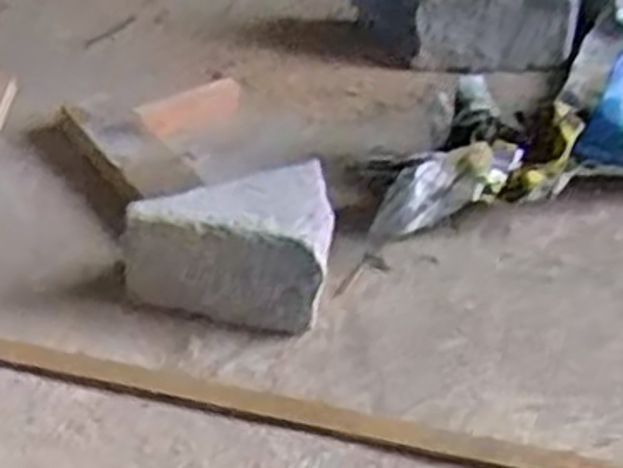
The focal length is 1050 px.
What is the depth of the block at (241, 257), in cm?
69.5
